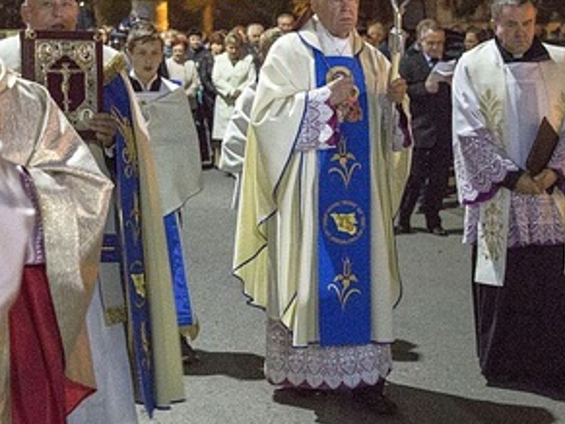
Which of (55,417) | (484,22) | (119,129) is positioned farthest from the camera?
(484,22)

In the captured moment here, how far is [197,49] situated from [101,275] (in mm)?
16306

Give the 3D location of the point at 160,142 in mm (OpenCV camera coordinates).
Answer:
(-784, -443, 7444)

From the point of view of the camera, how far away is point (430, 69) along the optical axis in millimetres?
12574

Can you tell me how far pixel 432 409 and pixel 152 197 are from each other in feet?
6.97

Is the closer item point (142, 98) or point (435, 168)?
point (142, 98)

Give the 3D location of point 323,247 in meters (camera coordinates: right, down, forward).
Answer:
(0.22, 0.20, 6.33)

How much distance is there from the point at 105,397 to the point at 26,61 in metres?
1.46

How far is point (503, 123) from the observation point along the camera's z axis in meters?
6.87

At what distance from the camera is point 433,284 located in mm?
9471

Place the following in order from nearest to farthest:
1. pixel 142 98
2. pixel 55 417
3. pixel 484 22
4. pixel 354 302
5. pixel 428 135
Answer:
1. pixel 55 417
2. pixel 354 302
3. pixel 142 98
4. pixel 428 135
5. pixel 484 22

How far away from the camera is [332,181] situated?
6.38 m

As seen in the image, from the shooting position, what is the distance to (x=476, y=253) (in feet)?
23.2

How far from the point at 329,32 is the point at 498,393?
2.24m

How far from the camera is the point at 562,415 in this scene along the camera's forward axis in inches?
241

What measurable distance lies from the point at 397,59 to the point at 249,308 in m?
2.70

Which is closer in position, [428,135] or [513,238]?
[513,238]

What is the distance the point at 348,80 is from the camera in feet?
20.1

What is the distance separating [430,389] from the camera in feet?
21.7

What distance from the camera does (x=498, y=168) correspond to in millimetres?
6684

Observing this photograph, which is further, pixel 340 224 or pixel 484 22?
pixel 484 22

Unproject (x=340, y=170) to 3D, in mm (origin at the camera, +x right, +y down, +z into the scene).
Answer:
(322, -231, 6387)

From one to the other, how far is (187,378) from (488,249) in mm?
1951
